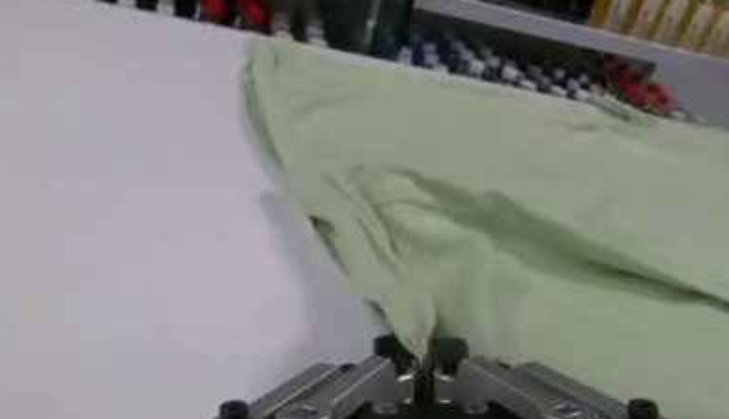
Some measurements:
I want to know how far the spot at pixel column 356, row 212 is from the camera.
29.1cm.
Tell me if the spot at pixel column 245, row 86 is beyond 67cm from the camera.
No.
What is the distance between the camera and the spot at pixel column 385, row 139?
39.2cm.
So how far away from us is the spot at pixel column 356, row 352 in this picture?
23.8cm.
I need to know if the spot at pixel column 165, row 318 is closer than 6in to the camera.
No.
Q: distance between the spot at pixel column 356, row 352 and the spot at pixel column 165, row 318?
7.1cm.
